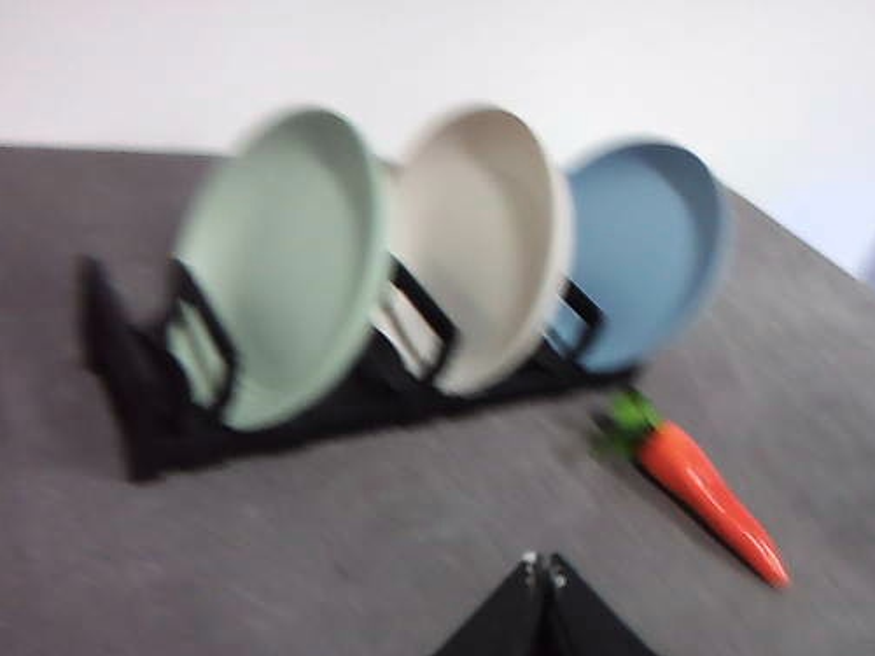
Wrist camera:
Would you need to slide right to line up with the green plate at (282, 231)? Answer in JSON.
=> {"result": false}
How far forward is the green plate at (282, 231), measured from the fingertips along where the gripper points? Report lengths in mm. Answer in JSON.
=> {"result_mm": 402}
